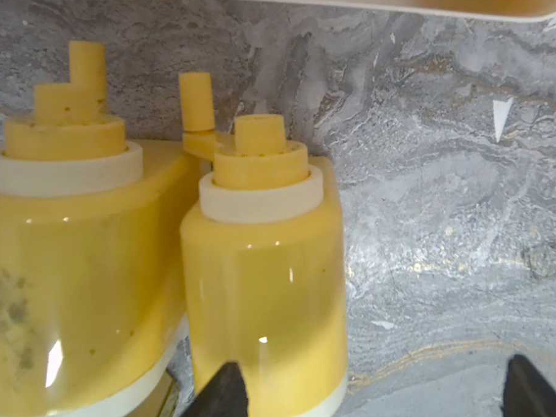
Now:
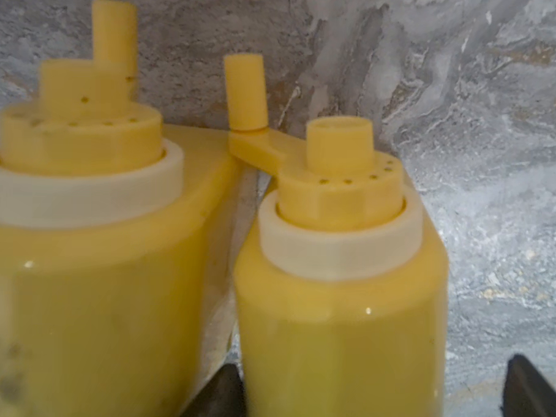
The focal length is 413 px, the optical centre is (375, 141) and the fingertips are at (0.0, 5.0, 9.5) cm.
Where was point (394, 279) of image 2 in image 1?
[299, 222]
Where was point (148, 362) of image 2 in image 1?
[118, 295]
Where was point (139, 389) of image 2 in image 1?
[112, 316]
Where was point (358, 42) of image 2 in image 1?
[289, 64]
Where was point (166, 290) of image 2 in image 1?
[130, 242]
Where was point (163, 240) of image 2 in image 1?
[127, 205]
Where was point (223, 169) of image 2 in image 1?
[179, 164]
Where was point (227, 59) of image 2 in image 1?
[180, 78]
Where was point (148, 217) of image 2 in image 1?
[116, 190]
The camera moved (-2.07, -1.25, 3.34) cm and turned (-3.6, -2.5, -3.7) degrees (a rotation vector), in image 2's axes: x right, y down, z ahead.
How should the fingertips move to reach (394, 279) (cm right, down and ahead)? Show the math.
Match in image 1: (299, 222)
Lens distortion: small
With the camera's turn undone = (299, 222) rotated by (3.6, 2.5, 3.7) degrees = (314, 190)
Disparity in y = 190 - 279 = -89 px
Pixels from centre = 190 - 141 = 49 px
Depth = (focal length · move down - pixels from centre · move ahead) / disparity = (413 · (-1.25) - 49 · 3.34) / (-89) = (-516.25 - 163.66) / (-89) = -679.91 / (-89) = 7.6 cm
Right of the camera ≈ 0.4 cm
Down from the camera ≈ 2.4 cm
Offset = (right, down, depth) - fingertips = (0.4, 2.4, 7.6) - (0.0, 5.0, 9.5) = (0.4, -2.6, -1.9) cm
Would the fingertips close on that exact spot? no
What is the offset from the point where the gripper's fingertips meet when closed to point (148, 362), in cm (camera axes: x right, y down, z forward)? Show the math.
Match in image 1: (118, 295)
Lens distortion: small
With the camera's turn undone = (118, 295) rotated by (3.6, 2.5, 3.7) degrees = (139, 247)
Disparity in y = 247 - 362 = -115 px
Pixels from centre = 247 - 141 = 106 px
Depth = (focal length · move down - pixels from centre · move ahead) / disparity = (413 · (-1.25) - 106 · 3.34) / (-115) = (-516.25 - 354.04) / (-115) = -870.29 / (-115) = 7.6 cm
Right of the camera ≈ -4.2 cm
Down from the camera ≈ 3.8 cm
Offset = (right, down, depth) - fingertips = (-4.2, 3.8, 7.6) - (0.0, 5.0, 9.5) = (-4.2, -1.2, -1.9) cm
Would the fingertips close on that exact spot? no
